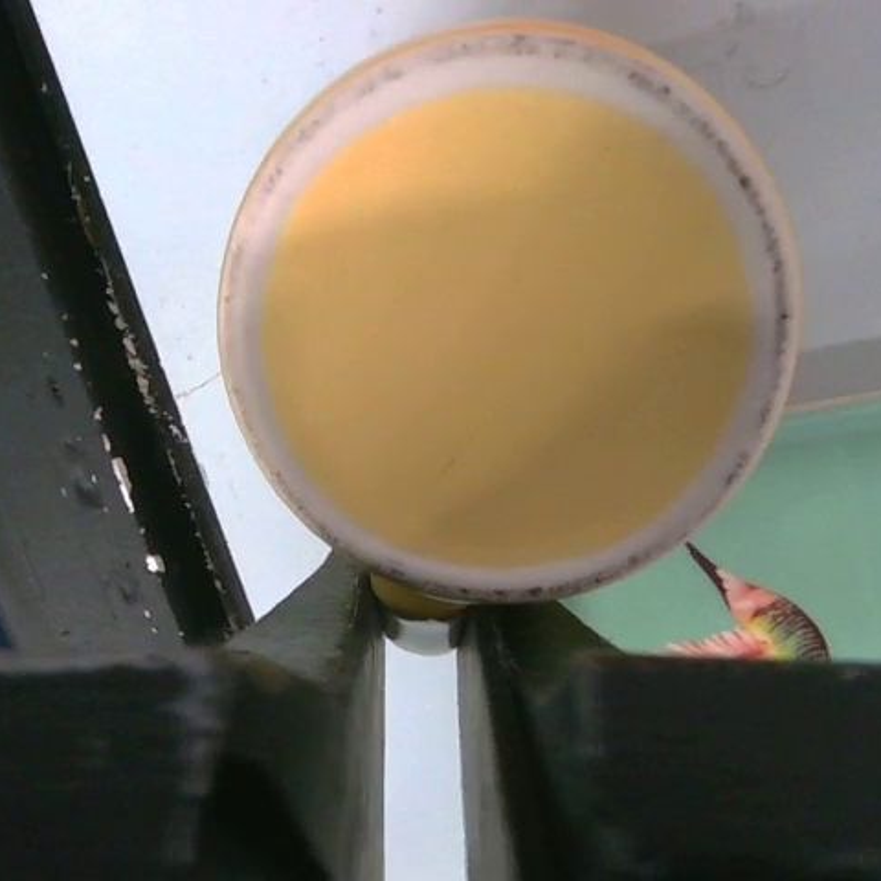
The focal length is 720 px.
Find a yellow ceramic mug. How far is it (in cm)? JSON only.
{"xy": [509, 307], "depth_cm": 6.9}
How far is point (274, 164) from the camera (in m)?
0.068
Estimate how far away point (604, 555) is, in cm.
7.7
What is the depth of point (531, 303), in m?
0.069
